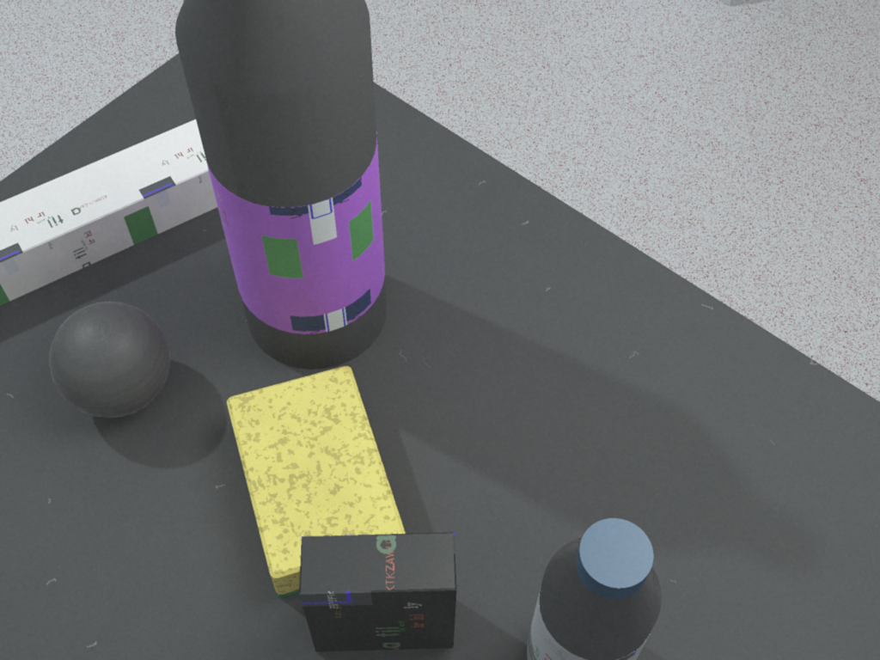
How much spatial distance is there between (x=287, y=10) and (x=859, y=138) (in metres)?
1.59

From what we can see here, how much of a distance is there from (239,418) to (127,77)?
144.9cm

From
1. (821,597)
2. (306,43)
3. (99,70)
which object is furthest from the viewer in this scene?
(99,70)

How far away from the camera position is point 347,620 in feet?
1.77

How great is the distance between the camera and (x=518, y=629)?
58.9cm

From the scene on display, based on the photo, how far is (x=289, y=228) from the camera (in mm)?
558

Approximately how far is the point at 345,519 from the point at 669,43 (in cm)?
158.0

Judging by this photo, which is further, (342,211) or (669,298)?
(669,298)

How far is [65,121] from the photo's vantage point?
6.095 ft

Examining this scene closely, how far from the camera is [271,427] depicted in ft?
2.02

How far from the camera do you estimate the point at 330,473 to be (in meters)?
0.60

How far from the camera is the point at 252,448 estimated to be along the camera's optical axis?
1.992ft

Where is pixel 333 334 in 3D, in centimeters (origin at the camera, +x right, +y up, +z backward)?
(-6.2, -0.3, -64.6)

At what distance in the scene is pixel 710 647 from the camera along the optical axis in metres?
0.58

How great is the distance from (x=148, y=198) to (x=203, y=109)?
207mm

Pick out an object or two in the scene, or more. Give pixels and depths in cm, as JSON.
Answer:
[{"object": "box", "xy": [379, 590], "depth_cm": 50.7}, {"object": "sponge", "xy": [310, 467], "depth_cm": 60.1}]

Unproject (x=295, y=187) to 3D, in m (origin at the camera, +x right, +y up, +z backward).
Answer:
(-0.069, 0.068, -0.532)

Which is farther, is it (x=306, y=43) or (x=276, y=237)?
(x=276, y=237)
